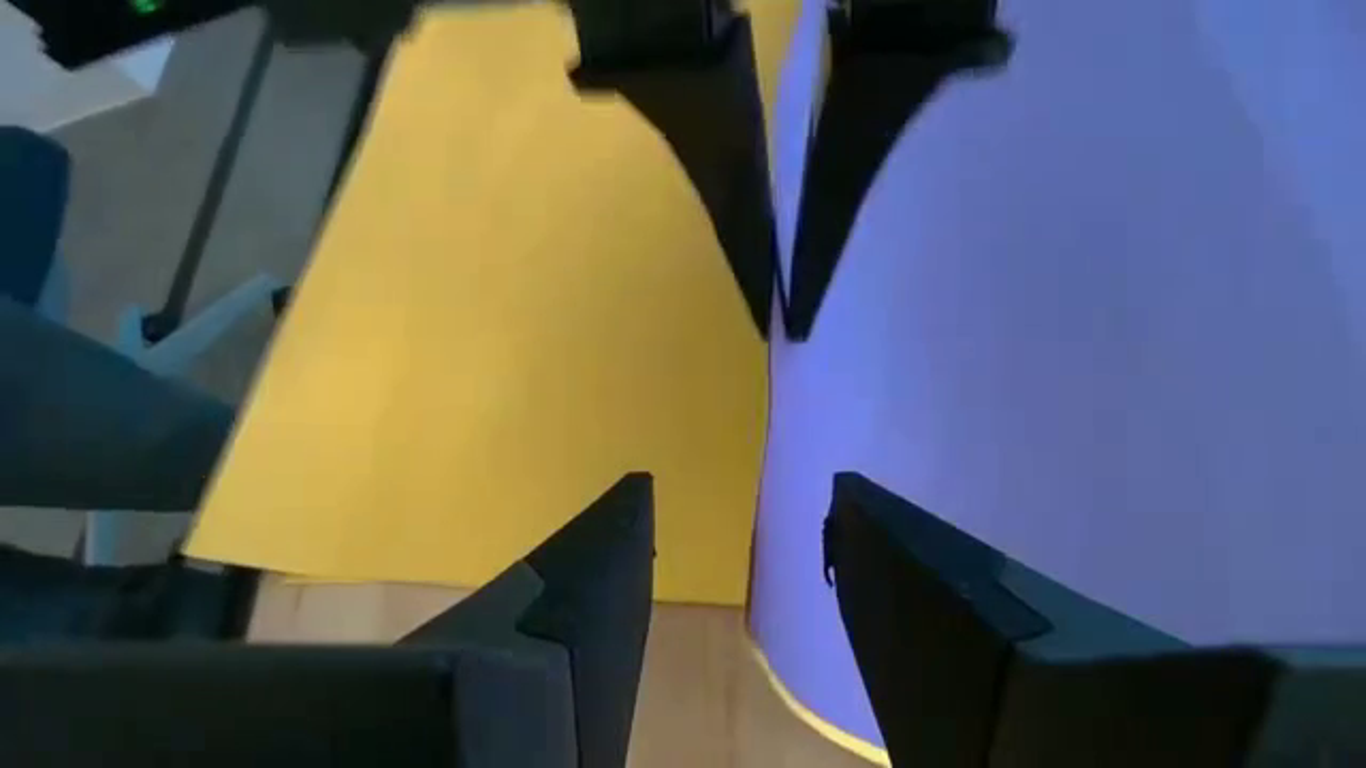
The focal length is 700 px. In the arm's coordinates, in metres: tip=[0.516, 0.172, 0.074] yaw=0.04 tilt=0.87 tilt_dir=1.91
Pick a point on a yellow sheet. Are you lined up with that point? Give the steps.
Yellow sheet: at (519, 350)
Spot straight below the gripper: (826, 589)
Gap right in the image ~ -0.101 m
Gap up in the image ~ 0.088 m
Image right, in the arm's axes = (cos(yaw), sin(yaw)) = (cos(0.04), sin(0.04)) = (0.999, 0.040)
Image up, in the arm's axes = (-sin(yaw), cos(yaw)) = (-0.040, 0.999)
Move = gap right * image right + gap up * image up = -0.101 * (0.999, 0.040) + 0.088 * (-0.040, 0.999) = (-0.104, 0.084) m
New position = tip + move = (0.516, 0.172) + (-0.104, 0.084) = (0.412, 0.256) m
Length of the move = sqrt((-0.104)**2 + 0.084**2) = 0.134 m
Lined up (within 0.02 m)? 0.134 >= 0.02, so no
